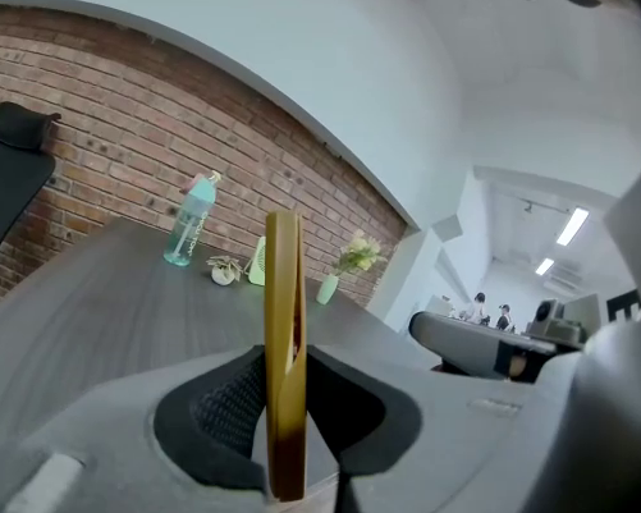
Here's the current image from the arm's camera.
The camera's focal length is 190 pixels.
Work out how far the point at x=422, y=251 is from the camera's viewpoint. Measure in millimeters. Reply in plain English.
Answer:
The distance from the camera to the point at x=422, y=251 is 1490 millimetres.
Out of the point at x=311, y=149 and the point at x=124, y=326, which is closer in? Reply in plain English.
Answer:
Comparing the point at x=311, y=149 and the point at x=124, y=326, the smaller distance from the camera belongs to the point at x=124, y=326.
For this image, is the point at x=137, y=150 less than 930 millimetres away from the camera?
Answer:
yes
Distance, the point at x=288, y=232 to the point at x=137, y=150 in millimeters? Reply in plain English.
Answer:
Between the point at x=288, y=232 and the point at x=137, y=150, the distance is 797 millimetres.
